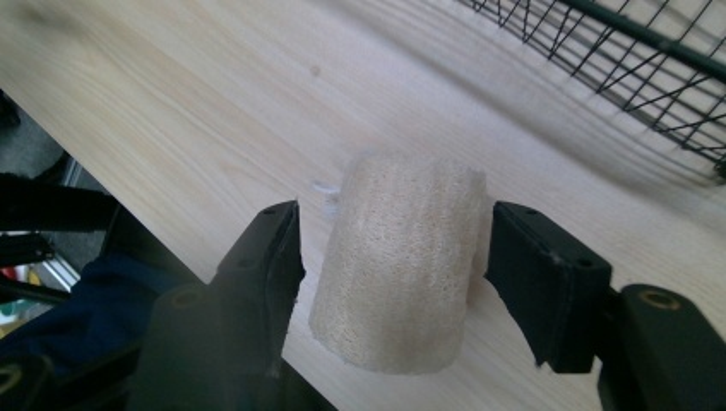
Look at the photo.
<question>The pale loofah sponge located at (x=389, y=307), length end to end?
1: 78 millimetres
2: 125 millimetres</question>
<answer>1: 78 millimetres</answer>
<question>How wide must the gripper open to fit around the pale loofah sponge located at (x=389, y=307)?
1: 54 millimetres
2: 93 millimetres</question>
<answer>1: 54 millimetres</answer>
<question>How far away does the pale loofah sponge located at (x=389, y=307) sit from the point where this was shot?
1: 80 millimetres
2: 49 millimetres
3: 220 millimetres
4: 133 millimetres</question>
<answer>4: 133 millimetres</answer>
